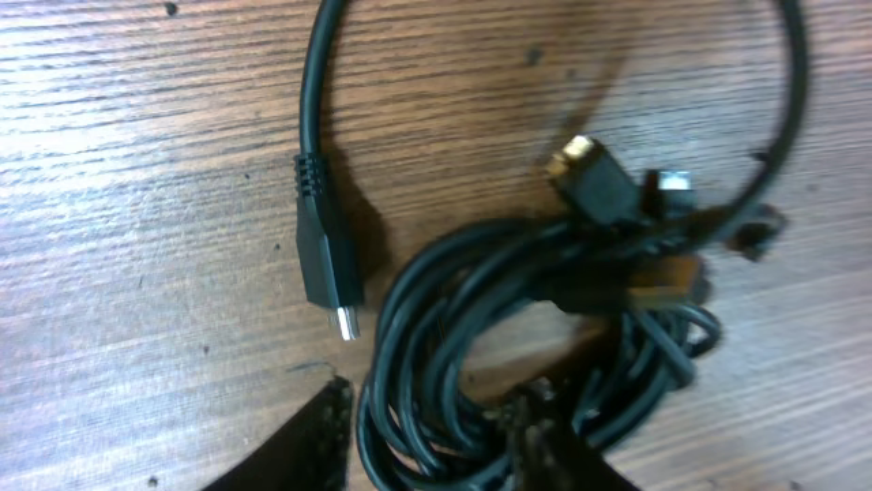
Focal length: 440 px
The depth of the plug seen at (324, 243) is 12.1 cm.
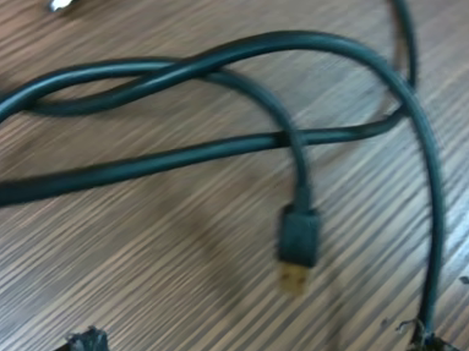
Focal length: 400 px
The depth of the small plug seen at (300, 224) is 17.1 cm.
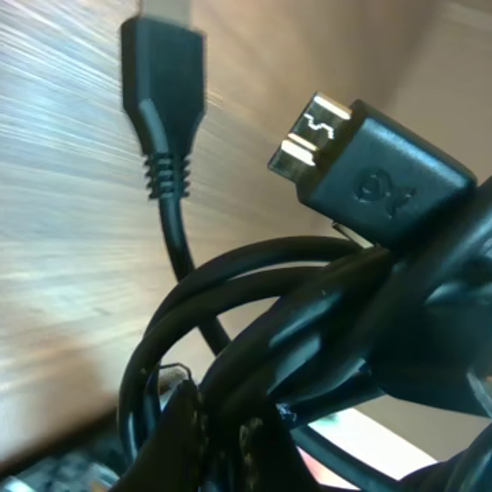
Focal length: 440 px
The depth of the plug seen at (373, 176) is 8.2 cm.
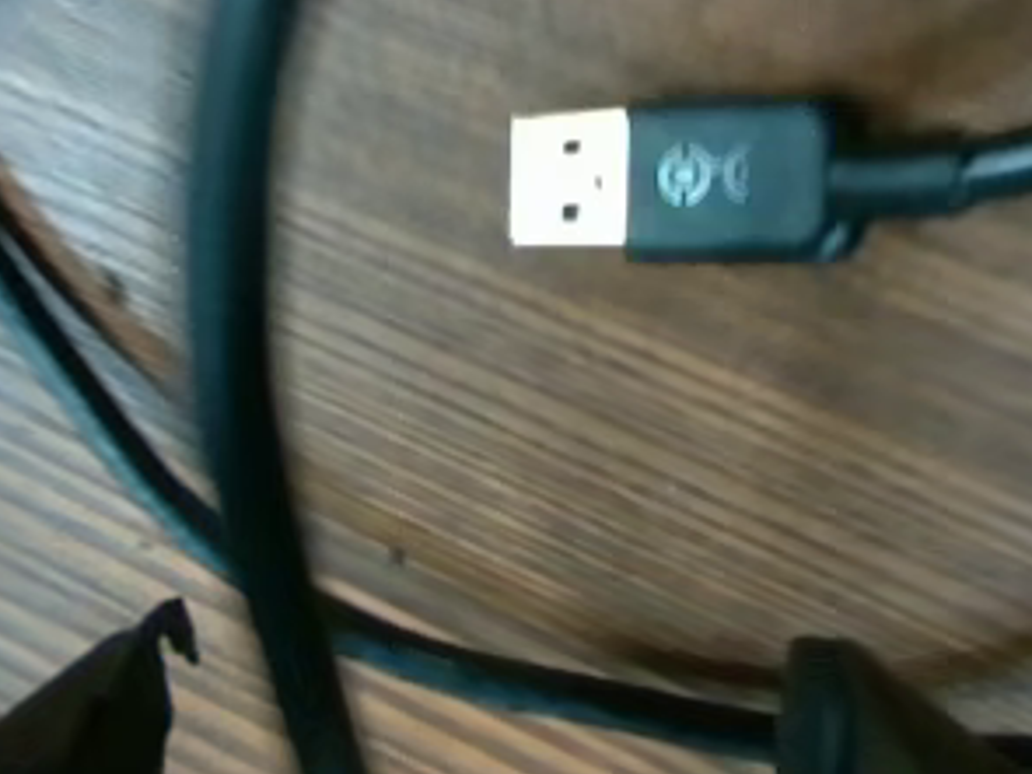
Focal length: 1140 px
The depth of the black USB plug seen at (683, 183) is 10.1 cm.
